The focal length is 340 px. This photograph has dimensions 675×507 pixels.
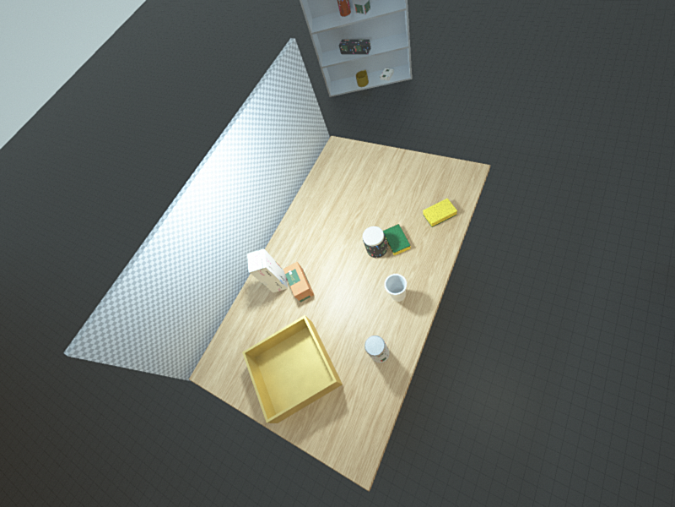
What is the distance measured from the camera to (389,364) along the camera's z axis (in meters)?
1.15

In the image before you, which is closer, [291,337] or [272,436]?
[291,337]

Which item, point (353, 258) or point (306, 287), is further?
point (353, 258)

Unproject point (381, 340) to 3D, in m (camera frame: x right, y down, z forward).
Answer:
(0.138, 0.269, 1.073)

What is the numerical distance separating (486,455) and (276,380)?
0.98m

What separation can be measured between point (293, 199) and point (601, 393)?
158.5cm

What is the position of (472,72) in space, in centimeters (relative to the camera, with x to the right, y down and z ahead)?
(97.9, -130.8, 249.0)

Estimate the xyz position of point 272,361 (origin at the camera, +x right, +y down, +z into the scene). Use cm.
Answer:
(-23.5, 39.1, 125.2)

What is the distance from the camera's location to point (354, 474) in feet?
3.40

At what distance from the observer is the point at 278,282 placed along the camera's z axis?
4.305 feet

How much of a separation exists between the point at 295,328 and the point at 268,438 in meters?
0.83

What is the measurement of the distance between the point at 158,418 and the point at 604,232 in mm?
2571

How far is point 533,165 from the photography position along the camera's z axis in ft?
6.68

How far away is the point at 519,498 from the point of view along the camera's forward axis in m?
1.39

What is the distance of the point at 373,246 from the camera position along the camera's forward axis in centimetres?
125.6

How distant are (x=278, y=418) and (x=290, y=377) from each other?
141mm

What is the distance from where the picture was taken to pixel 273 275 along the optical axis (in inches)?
49.35

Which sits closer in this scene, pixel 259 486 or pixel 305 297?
pixel 305 297

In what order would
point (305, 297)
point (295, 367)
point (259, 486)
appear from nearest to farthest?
point (295, 367)
point (305, 297)
point (259, 486)

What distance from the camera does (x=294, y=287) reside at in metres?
1.29

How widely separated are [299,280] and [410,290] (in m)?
0.41

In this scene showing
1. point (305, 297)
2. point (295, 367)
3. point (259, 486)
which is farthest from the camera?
point (259, 486)

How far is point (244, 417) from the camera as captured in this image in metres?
1.79
